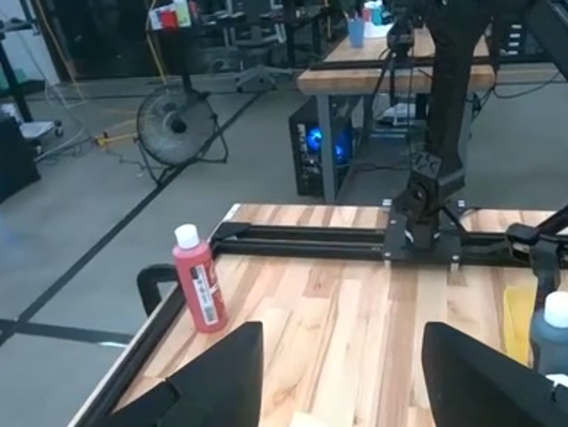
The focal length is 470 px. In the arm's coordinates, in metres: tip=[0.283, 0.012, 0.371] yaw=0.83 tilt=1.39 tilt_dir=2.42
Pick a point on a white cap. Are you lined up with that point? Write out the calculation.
White cap: pixel (561, 307)
Where the gripper would land, going straight down: below the image
Offset right in the image: about 0.202 m
Offset up in the image: about 0.267 m
Image right, in the arm's axes = (cos(yaw), sin(yaw)) = (cos(0.83), sin(0.83)) = (0.675, 0.738)
Image up, in the arm's axes = (-sin(yaw), cos(yaw)) = (-0.738, 0.675)
Move = offset right * image right + offset up * image up = 0.202 * (0.675, 0.738) + 0.267 * (-0.738, 0.675) = (-0.061, 0.329) m
Goal = tip + move = (0.283, 0.012) + (-0.061, 0.329) = (0.222, 0.341) m
Length of the move = sqrt((-0.061)^2 + 0.329^2) = 0.335 m
Lined up (within 0.02 m)? 0.335 >= 0.02, so no
